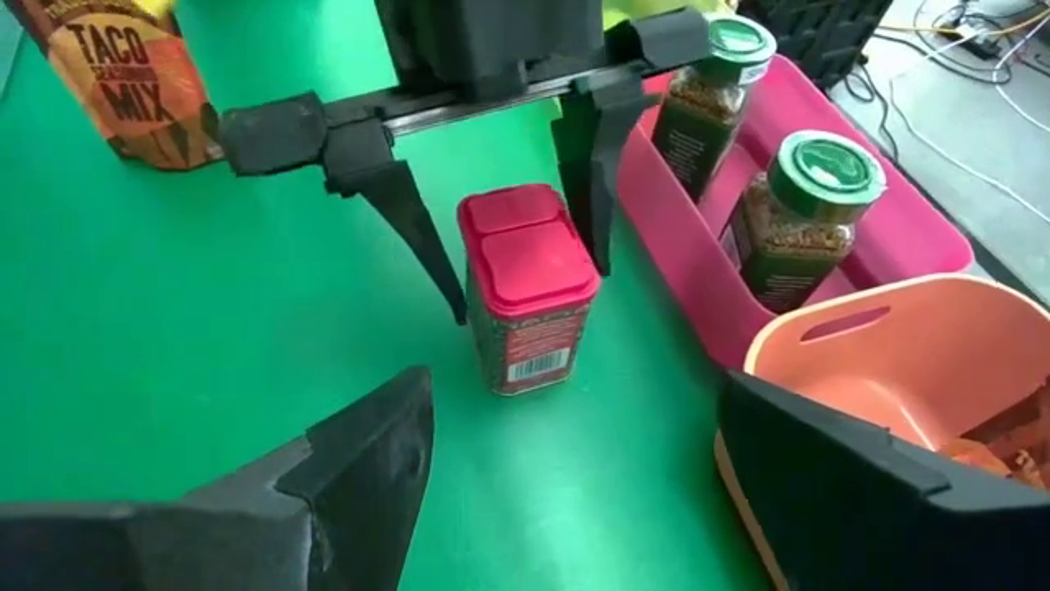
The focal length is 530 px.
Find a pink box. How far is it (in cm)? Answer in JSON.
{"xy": [525, 307], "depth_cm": 21.1}
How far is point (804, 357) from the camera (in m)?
0.247
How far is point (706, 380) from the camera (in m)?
0.288
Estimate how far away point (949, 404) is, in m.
0.263
